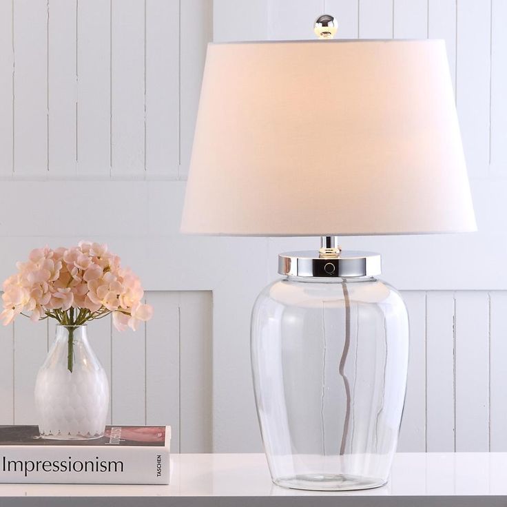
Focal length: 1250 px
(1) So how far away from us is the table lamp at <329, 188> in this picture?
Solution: Approximately 146.4 cm
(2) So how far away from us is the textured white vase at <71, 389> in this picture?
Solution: Approximately 168.8 cm
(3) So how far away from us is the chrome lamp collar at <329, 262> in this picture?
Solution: Approximately 157.7 cm
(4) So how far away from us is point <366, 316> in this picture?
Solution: Approximately 157.3 cm
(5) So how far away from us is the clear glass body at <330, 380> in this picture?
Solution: Approximately 157.0 cm
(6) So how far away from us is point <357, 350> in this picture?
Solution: Approximately 157.3 cm
